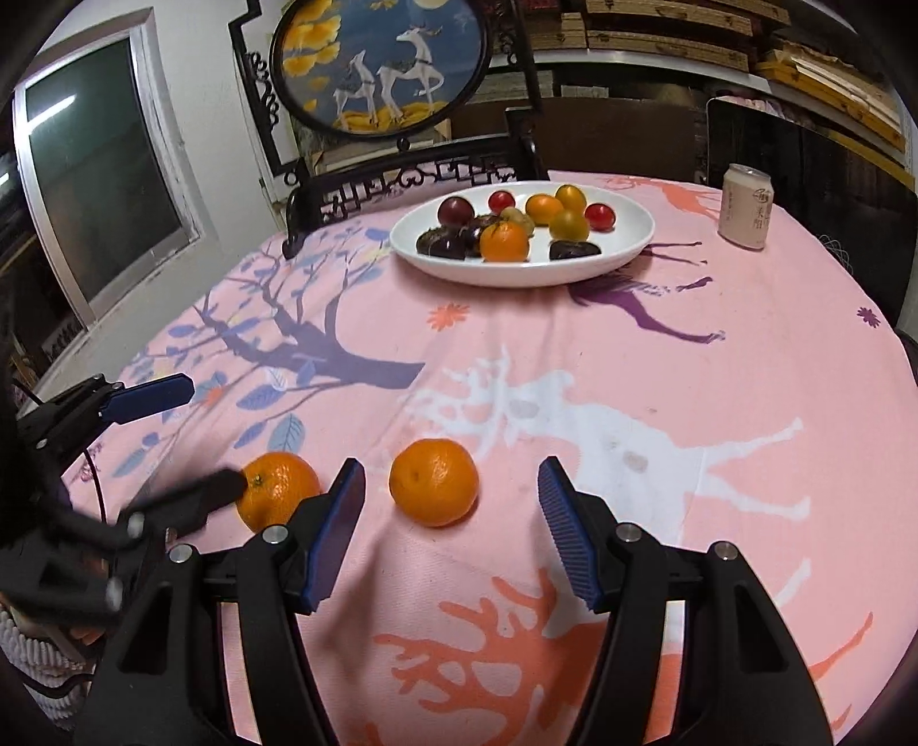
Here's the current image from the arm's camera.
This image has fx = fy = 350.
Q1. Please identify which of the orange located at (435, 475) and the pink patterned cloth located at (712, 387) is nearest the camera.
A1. the orange

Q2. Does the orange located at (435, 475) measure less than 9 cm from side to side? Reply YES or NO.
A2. YES

